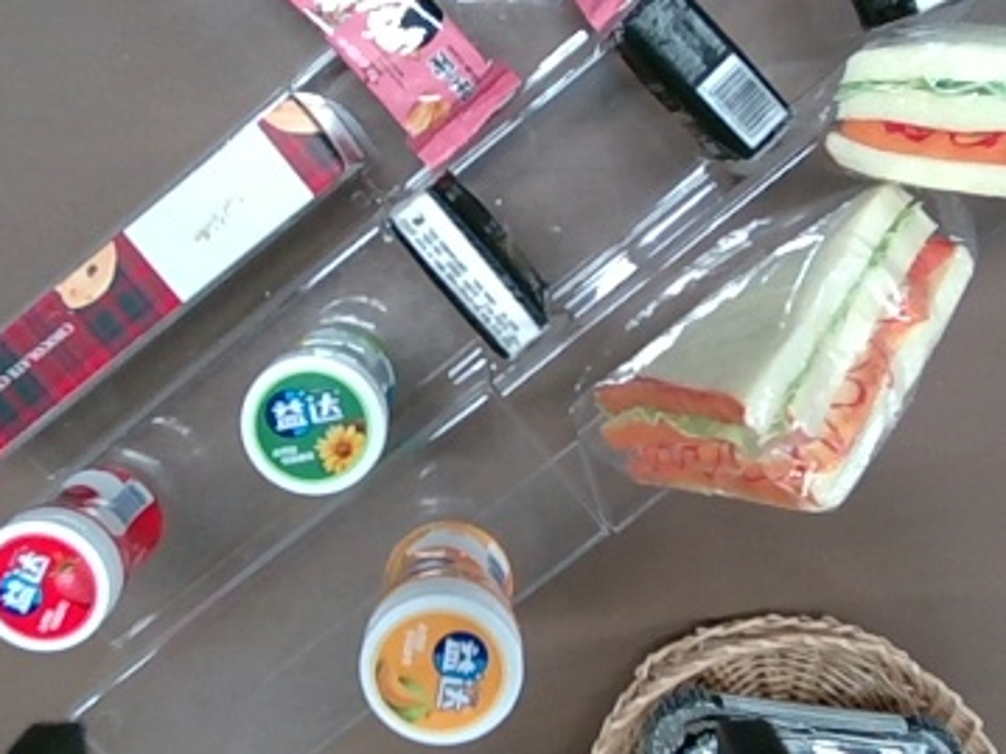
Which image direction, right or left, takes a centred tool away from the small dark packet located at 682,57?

Left.

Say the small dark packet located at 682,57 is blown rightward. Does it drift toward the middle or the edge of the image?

The edge.

